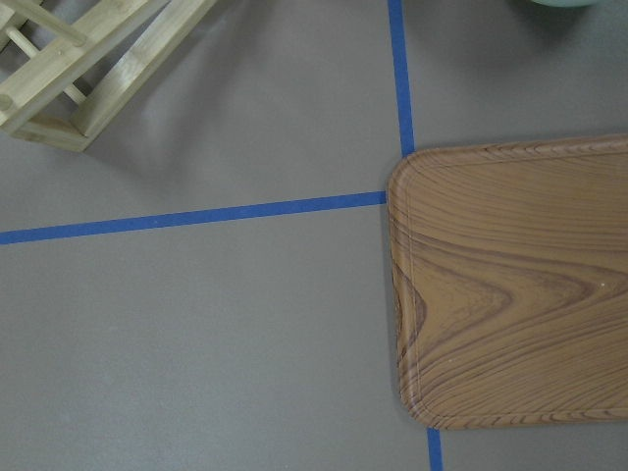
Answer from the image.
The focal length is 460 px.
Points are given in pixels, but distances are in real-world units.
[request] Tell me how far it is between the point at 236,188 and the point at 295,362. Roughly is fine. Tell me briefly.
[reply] About 15 centimetres, straight-line.
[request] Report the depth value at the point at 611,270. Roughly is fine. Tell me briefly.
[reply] About 33 centimetres.
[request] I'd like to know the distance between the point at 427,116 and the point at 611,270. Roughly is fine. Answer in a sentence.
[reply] I get 18 centimetres.
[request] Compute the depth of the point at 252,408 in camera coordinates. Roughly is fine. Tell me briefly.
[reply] Roughly 37 centimetres from the viewpoint.
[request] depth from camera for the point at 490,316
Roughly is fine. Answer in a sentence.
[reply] It's roughly 34 centimetres from the lens.
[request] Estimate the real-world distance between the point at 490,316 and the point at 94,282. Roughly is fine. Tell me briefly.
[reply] Roughly 31 centimetres in a straight line.
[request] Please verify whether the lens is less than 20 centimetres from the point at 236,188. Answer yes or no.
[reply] No.
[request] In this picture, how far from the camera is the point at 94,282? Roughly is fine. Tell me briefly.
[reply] Around 37 centimetres.
